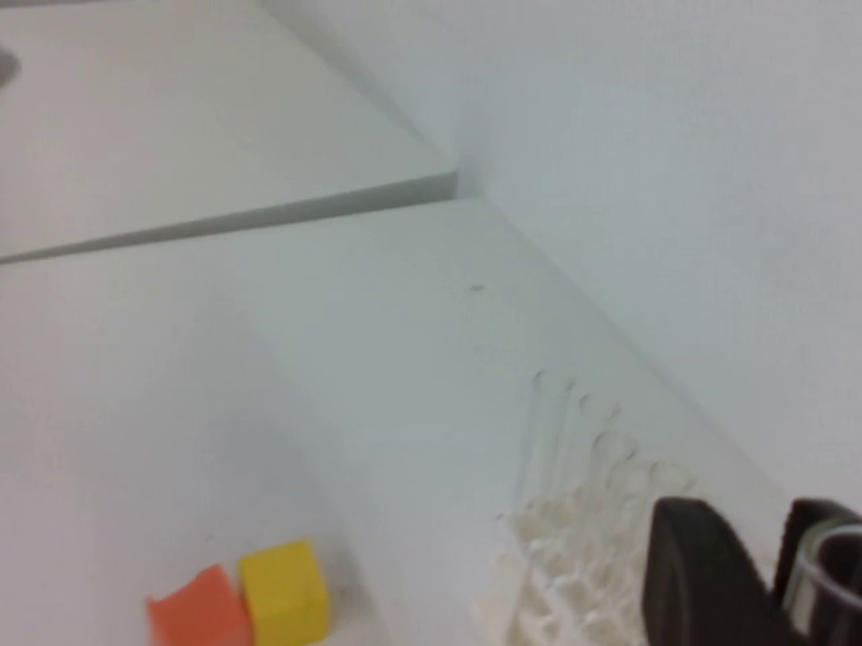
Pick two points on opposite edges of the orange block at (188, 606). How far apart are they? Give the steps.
True size ≈ 4.2 cm
Edges: (147, 606), (243, 606)
Size in pixels = 243 − 147 = 96 px
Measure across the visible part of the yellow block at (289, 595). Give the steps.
True size ≈ 3.6 cm
Edges: (246, 605), (325, 588)
Size in pixels = √((325 − 246)² + (605 − 588)²) = 81 px
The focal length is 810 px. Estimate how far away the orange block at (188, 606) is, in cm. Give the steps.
Distance = focal length × true size / size in pixels = 810 × 4.2 / 96 = 35.4 cm
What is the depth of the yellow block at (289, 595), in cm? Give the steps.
Distance = focal length × true size / size in pixels = 810 × 3.6 / 81 = 36.0 cm
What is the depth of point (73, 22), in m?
1.011
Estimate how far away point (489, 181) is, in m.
0.777
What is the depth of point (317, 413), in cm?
52.2
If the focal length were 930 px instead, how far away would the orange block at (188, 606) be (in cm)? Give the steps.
Distance = focal length × true size / size in pixels = 930 × 4.2 / 96 = 40.7 cm
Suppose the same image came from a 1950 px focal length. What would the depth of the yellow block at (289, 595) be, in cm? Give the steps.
Distance = focal length × true size / size in pixels = 1950 × 3.6 / 81 = 86.7 cm
